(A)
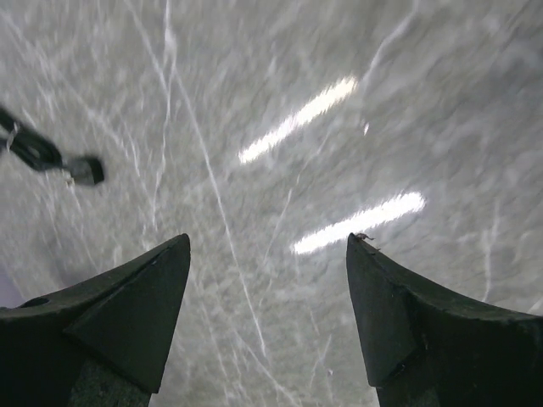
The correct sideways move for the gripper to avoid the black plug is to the right.
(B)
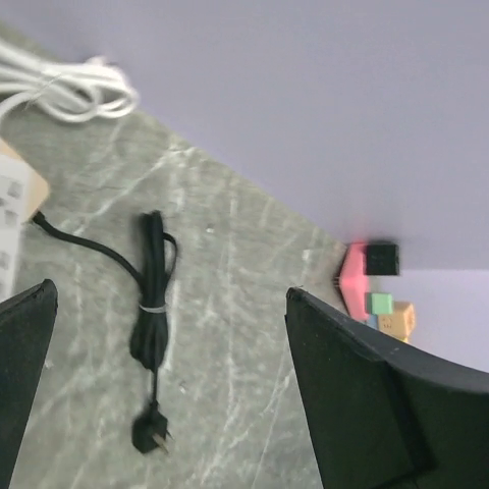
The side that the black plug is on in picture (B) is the left.
